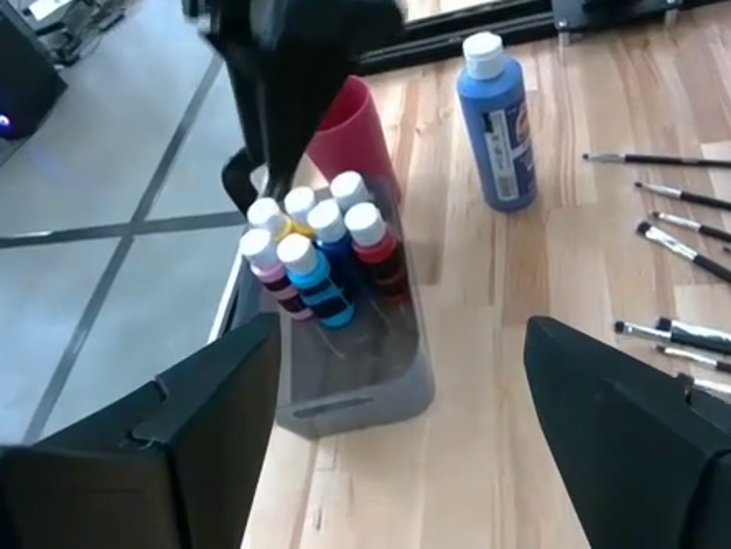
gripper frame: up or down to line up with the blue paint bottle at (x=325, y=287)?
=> The gripper should go down.
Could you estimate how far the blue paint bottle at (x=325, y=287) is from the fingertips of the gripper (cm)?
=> That's about 33.0 centimeters.
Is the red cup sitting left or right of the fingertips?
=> Left, no doubt.
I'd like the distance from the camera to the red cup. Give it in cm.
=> It's 45.4 centimeters away.
